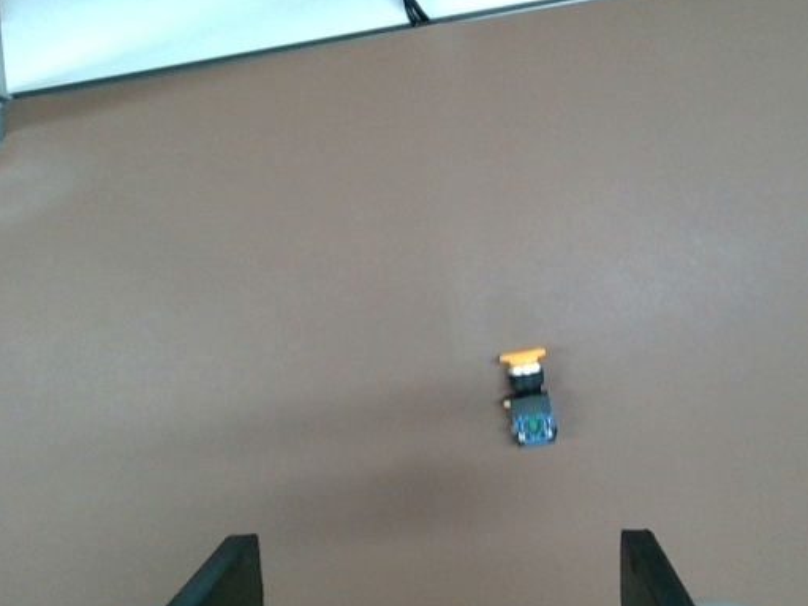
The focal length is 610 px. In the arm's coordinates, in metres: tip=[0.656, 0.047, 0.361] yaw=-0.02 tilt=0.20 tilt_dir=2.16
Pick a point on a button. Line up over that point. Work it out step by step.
Button: at (525, 396)
Where the gripper would land: (512, 411)
Error right in the image ≈ 0.011 m
Error up in the image ≈ 0.012 m
Image right, in the arm's axes = (cos(yaw), sin(yaw)) = (cos(-0.02), sin(-0.02)) = (1.000, -0.020)
Image up, in the arm's axes = (-sin(yaw), cos(yaw)) = (0.020, 1.000)
Move = error right × image right + error up × image up = 0.011 × (1.000, -0.020) + 0.012 × (0.020, 1.000) = (0.011, 0.012) m
New position = tip + move = (0.656, 0.047) + (0.011, 0.012) = (0.667, 0.059) m
Distance to move = √(0.011² + 0.012²) = 0.016 m
Lined up to begin with (within 0.02 m)? 0.016 < 0.02, so yes
